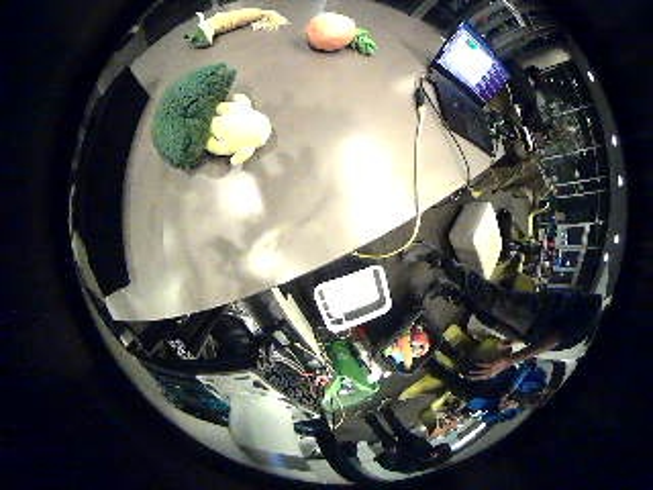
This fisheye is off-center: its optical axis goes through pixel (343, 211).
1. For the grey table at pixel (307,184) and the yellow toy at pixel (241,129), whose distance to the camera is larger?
the grey table
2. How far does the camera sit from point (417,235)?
108.7 cm
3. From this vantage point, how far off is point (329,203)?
22.0 cm
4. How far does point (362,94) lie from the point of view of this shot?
25.7 cm
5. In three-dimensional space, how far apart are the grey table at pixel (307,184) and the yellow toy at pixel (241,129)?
11.2 cm
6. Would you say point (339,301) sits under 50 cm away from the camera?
no
